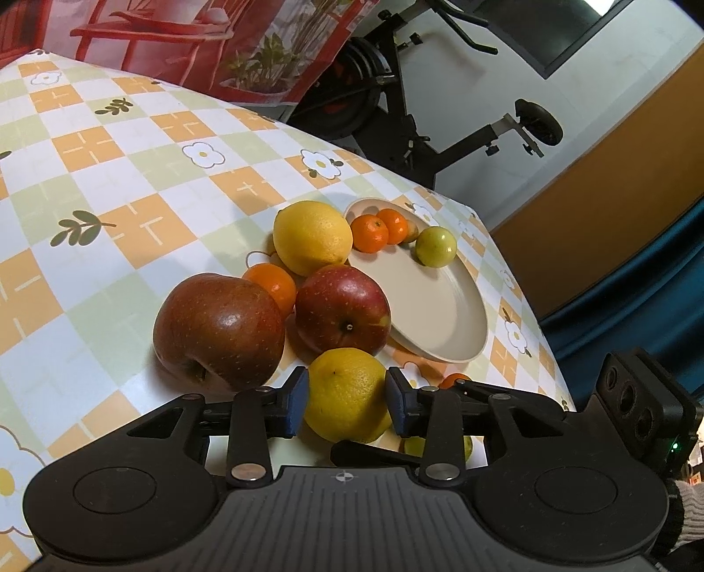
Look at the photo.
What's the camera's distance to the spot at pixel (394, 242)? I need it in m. 0.337 m.
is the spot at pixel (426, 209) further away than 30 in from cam No.
